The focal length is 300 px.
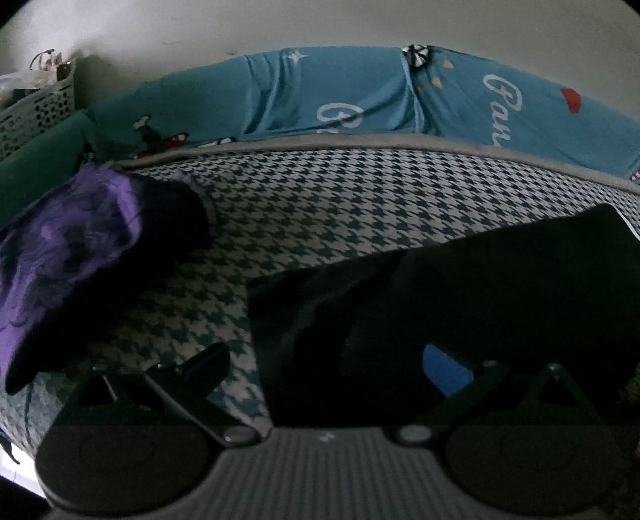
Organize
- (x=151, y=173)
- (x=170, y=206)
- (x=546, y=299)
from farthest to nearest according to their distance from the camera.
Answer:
(x=151, y=173)
(x=170, y=206)
(x=546, y=299)

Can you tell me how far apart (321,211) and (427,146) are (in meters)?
0.234

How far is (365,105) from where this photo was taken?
1.401 feet

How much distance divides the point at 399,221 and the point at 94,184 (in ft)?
1.133

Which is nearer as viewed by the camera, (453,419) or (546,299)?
(453,419)

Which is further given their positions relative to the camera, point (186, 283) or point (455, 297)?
point (186, 283)

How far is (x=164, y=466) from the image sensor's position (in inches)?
1.78

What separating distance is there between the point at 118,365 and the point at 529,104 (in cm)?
66.8

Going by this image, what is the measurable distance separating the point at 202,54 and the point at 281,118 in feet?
0.862

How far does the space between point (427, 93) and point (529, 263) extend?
0.333m

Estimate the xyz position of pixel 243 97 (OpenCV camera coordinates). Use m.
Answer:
(-0.146, -0.306, 0.437)

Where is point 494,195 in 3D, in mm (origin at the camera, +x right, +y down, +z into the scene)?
(213, -100, 328)

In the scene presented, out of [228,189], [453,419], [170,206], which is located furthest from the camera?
[228,189]

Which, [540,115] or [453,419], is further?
[540,115]

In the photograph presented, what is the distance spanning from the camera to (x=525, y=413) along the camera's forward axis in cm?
6.1

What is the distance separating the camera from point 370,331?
0.654 feet

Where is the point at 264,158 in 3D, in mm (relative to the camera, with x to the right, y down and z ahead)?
(-96, -177, 426)

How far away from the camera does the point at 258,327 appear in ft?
0.678

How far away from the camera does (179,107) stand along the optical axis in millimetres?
448

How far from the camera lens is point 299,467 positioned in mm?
49

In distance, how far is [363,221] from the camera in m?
0.301

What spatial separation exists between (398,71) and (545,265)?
14.73 inches

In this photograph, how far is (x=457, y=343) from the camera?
0.185 meters
